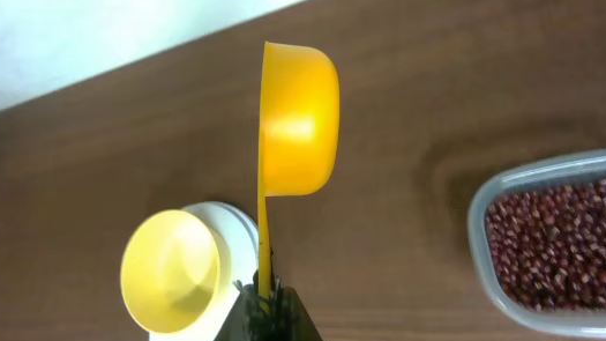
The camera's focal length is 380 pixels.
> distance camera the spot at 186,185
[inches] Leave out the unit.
19.1
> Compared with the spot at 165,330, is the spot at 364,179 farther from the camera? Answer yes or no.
Yes.
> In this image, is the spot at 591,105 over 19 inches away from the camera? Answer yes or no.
No.
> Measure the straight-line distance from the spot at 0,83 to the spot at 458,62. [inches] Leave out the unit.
28.1
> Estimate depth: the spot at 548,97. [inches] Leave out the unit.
14.6
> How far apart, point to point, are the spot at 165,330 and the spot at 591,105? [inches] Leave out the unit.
17.6
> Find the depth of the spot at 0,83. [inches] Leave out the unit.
23.7
